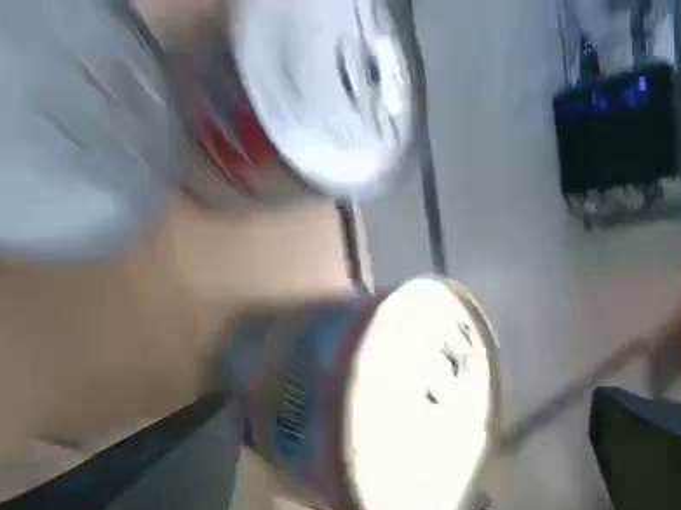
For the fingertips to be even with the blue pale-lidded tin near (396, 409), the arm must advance 5.1 centimetres.
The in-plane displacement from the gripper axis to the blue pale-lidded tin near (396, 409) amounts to 0.3 centimetres left and 2.9 centimetres down.
